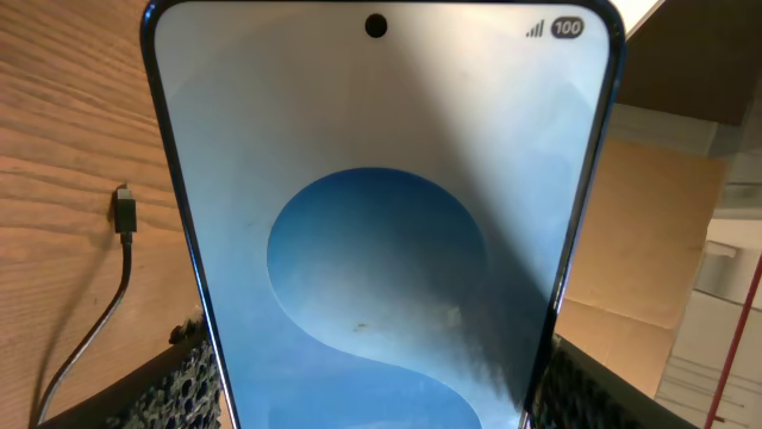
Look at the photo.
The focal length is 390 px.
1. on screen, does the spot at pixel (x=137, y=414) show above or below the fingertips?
The spot at pixel (x=137, y=414) appears below the fingertips in the camera image.
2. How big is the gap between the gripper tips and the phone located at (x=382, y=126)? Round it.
That's about 2in.
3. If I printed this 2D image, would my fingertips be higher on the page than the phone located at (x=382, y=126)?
No.
